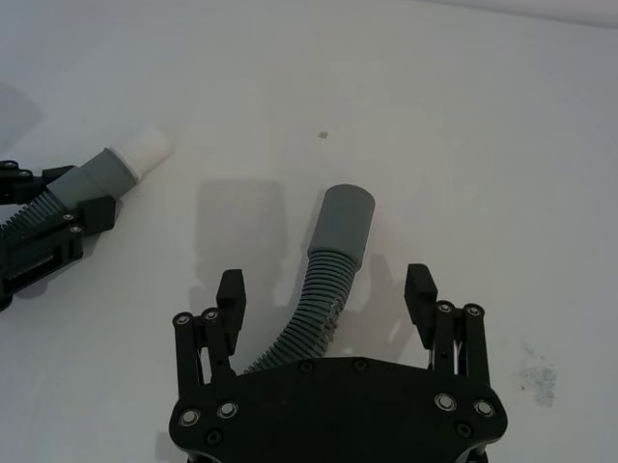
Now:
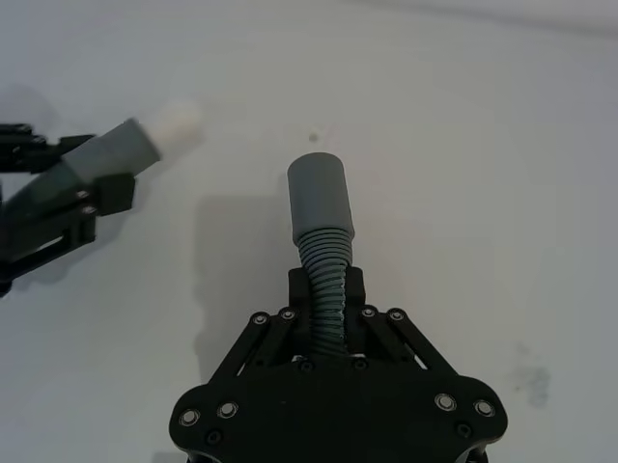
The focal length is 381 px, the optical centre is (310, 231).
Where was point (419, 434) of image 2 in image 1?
on the gripper
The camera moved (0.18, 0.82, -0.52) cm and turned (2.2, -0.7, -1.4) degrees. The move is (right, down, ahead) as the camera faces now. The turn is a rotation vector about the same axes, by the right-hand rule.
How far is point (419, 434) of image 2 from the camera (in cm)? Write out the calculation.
In image 1: it moves with the camera, so can't triangulate
Depth by eye ≈ 9.6 cm
